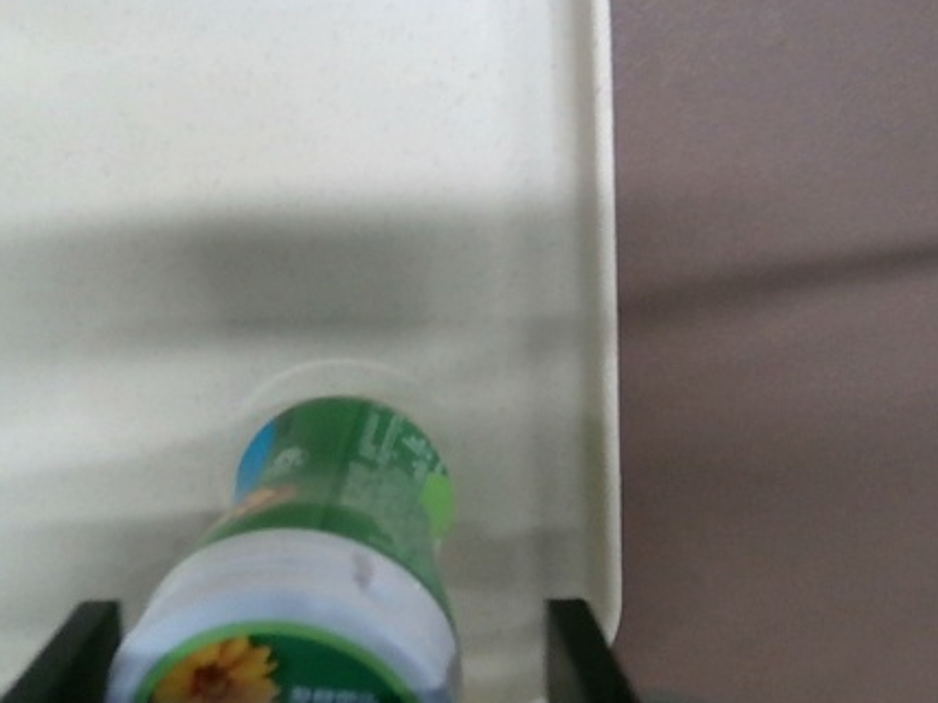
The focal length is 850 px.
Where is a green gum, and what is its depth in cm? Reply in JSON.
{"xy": [319, 611], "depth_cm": 11.8}
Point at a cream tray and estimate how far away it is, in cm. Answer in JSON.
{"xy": [231, 64], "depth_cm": 17.8}
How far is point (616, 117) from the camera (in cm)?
17.8
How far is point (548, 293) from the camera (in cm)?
18.7
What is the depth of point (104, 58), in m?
0.180
